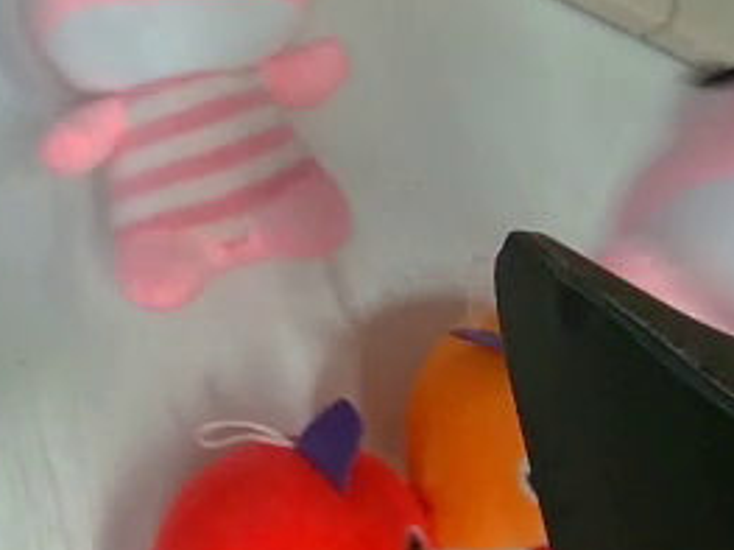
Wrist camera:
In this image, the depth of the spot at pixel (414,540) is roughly 17.8 in.
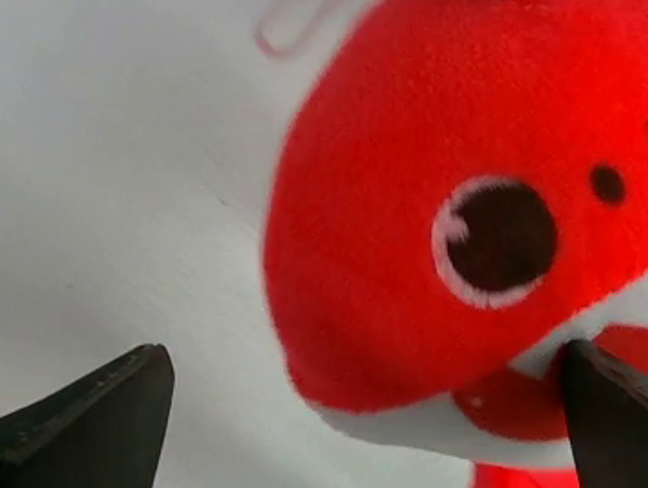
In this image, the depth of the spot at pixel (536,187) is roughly 5.1 in.
